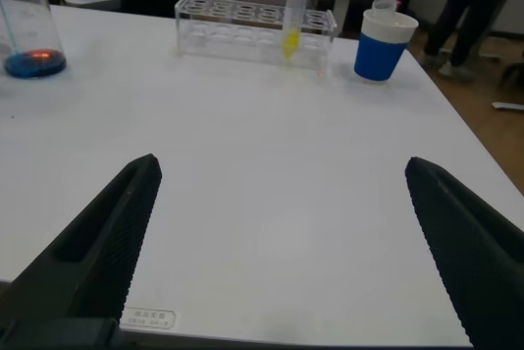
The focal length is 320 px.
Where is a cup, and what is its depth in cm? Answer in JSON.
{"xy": [387, 29], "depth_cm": 43.4}
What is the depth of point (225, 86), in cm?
44.8
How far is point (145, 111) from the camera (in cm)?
38.5
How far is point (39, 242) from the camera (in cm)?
24.3
